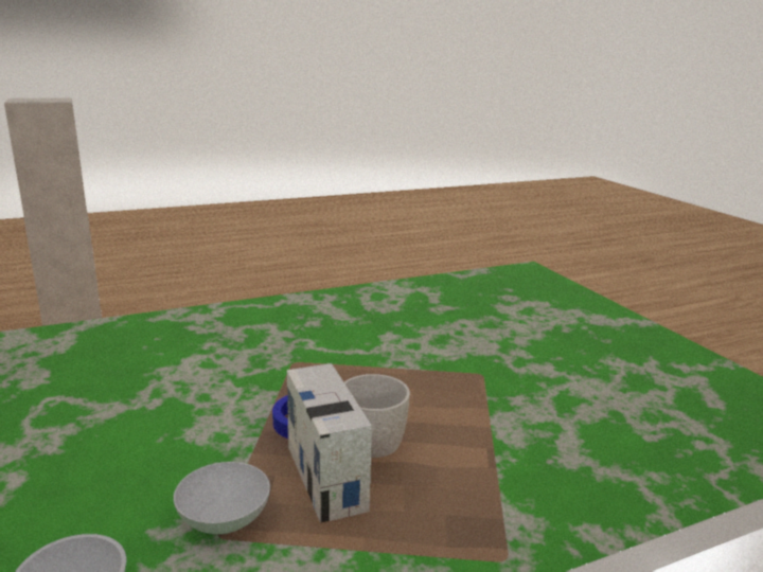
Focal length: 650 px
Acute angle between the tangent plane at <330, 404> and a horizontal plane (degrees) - 0°
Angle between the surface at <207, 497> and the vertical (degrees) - 49°
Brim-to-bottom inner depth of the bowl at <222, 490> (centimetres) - 3.8 centimeters
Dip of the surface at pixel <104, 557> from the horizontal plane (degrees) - 57°
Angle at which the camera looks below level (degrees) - 21°
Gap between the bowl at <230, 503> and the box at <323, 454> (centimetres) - 5.3 centimeters
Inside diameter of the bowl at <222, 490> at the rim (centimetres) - 11.0 centimeters
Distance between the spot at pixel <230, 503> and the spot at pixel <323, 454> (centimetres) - 15.4 centimeters
